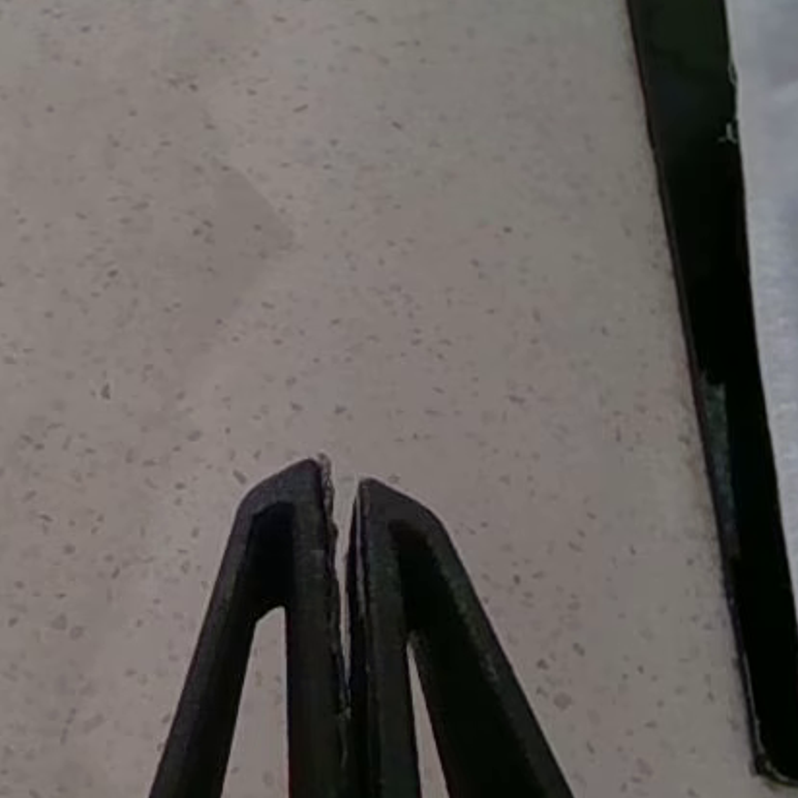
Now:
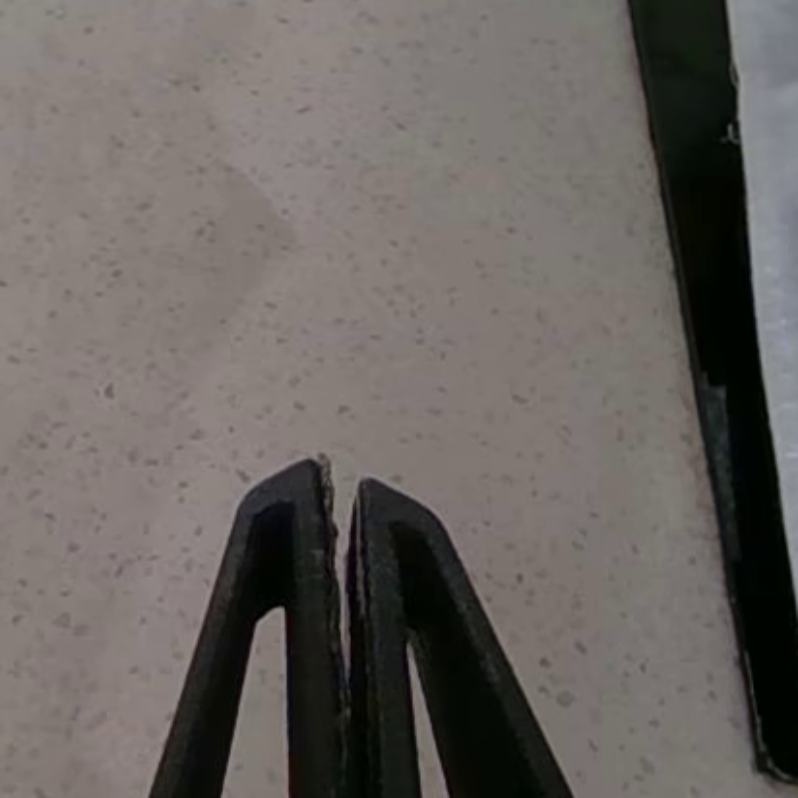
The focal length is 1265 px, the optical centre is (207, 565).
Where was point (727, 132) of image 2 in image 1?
[725, 131]
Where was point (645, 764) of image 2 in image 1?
[643, 766]
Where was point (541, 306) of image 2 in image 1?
[539, 307]
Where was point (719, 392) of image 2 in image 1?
[718, 392]
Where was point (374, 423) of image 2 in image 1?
[371, 423]
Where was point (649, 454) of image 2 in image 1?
[647, 454]
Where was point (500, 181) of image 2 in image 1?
[498, 180]
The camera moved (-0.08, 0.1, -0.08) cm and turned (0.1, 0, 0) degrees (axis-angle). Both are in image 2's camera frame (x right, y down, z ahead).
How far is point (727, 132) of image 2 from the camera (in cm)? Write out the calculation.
In image 1: (725, 131)
Lens distortion: small
Corrected for the turn = (725, 131) rotated by (-0.1, 0, 0) degrees = (725, 133)
Disparity in x = 725 − 727 = -2 px, too small to triangulate
Depth ≈ 41.6 cm
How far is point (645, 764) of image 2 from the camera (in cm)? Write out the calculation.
In image 1: (643, 766)
Lens distortion: small
Corrected for the turn = (643, 766) rotated by (-0.1, 0, 0) degrees = (643, 768)
Disparity in y = 768 − 764 = 4 px, too small to triangulate
Depth ≈ 30.2 cm
